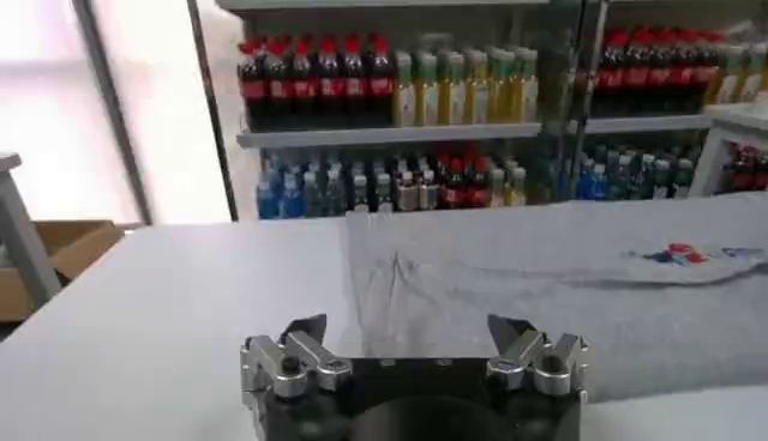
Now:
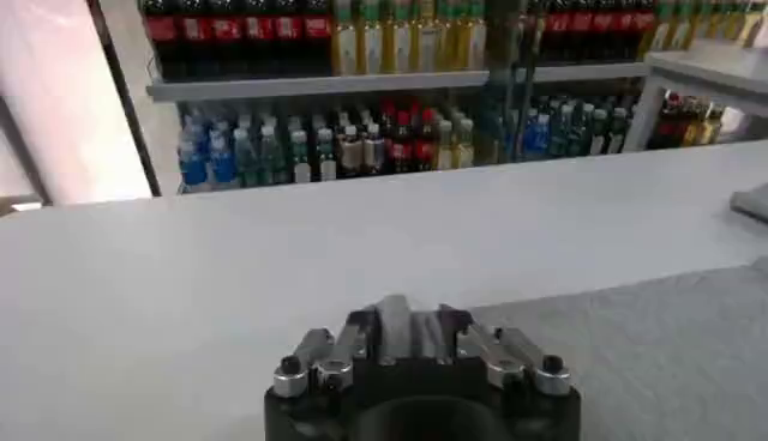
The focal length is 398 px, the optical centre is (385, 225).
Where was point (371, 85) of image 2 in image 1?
[428, 136]
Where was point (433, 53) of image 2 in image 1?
[487, 107]
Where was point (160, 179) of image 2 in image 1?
[240, 213]
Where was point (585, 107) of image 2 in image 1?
[644, 157]
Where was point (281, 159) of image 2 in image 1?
[343, 201]
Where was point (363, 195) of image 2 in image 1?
[394, 226]
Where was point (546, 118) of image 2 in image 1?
[602, 167]
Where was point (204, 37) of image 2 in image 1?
[286, 96]
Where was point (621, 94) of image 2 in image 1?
[687, 145]
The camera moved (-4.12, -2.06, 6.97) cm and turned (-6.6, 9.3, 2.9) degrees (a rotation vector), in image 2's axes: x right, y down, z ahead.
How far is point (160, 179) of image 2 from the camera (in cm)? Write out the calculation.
Match in image 1: (240, 213)
Lens distortion: small
With the camera's turn undone = (240, 213) rotated by (6.6, -9.3, -2.9) degrees = (158, 174)
Parallax in y = 174 - 179 = -5 px, too small to triangulate
Depth ≈ 106.6 cm
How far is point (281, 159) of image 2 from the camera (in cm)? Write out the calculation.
Match in image 1: (343, 201)
Lens distortion: small
With the camera's turn undone = (343, 201) rotated by (6.6, -9.3, -2.9) degrees = (272, 157)
Parallax in x = 272 - 281 = -9 px, too small to triangulate
Depth ≈ 111.0 cm
